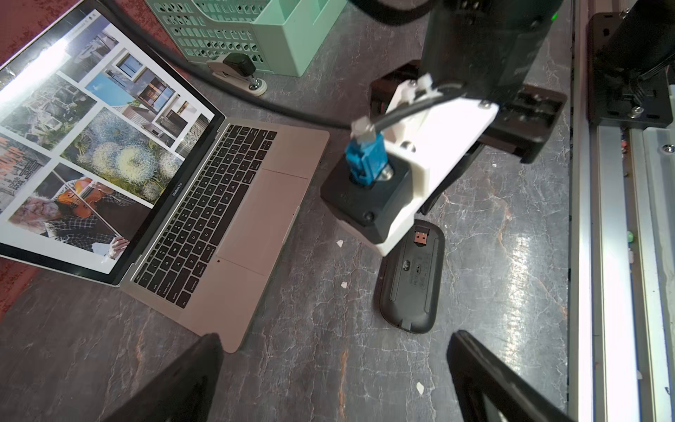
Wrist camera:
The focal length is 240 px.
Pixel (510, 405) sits 6.3 cm from the camera.
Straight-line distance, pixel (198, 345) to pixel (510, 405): 9.7 cm.
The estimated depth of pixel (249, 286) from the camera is 29.4 cm.
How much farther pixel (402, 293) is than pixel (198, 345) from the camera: 15.2 cm.
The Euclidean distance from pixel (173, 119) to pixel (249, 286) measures 28.5 cm.
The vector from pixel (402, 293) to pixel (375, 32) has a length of 46.9 cm.
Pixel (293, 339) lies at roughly 26.5 cm from the camera.
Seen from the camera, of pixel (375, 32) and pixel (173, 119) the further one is pixel (375, 32).
